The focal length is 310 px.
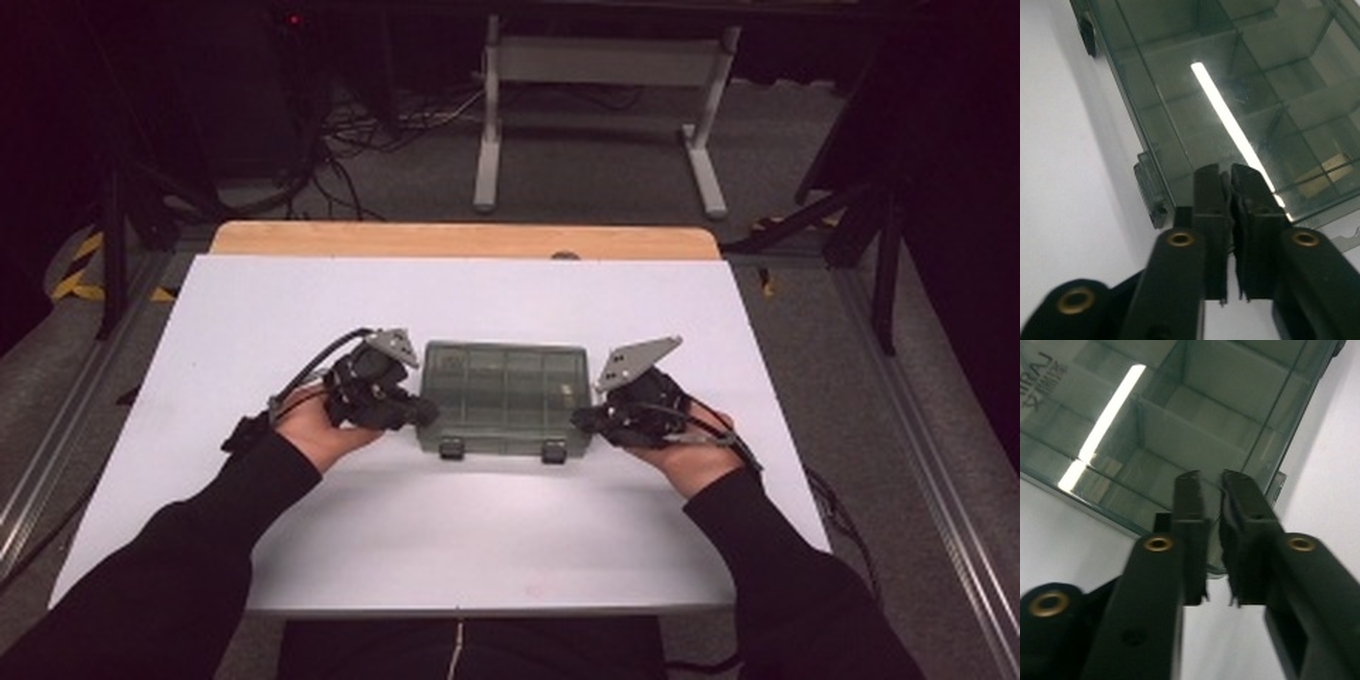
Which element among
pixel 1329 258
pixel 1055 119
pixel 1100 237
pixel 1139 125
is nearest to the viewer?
pixel 1329 258

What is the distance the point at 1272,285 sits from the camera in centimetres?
7.5

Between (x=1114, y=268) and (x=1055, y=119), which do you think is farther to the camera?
(x=1055, y=119)

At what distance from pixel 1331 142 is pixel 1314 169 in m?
0.060

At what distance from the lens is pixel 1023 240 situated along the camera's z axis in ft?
0.496

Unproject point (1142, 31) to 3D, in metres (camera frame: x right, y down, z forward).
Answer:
(-0.029, -0.086, 0.191)

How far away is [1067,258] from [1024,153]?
0.063 meters

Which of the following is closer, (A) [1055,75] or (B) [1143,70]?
(B) [1143,70]

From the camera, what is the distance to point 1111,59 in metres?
0.143

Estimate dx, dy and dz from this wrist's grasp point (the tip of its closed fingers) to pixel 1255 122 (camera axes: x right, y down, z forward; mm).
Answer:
(18, -28, 29)

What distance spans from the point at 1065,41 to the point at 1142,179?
0.403 ft

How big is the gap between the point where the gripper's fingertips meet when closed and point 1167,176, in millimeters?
22

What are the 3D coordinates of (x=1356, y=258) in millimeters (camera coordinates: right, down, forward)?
(88, 47, 158)

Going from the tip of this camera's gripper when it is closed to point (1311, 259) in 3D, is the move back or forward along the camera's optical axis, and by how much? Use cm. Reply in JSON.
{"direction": "back", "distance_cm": 5.0}

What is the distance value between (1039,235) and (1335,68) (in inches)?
7.68

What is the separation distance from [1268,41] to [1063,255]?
157 millimetres

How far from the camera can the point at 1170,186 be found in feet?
0.334

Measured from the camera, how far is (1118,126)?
0.179 meters

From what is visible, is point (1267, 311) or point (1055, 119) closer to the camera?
point (1267, 311)

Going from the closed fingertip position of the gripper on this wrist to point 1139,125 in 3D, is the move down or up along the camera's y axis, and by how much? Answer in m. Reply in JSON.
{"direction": "up", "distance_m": 0.025}

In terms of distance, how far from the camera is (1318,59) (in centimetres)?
20.2

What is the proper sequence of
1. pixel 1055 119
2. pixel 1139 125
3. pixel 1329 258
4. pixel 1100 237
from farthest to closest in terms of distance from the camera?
pixel 1055 119 > pixel 1100 237 > pixel 1139 125 > pixel 1329 258

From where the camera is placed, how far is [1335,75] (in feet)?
0.639

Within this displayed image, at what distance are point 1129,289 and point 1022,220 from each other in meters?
0.115

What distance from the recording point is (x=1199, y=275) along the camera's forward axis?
0.059 meters

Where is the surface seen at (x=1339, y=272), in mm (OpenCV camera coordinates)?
(28, 20, 58)

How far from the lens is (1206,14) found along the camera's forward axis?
18.9 cm
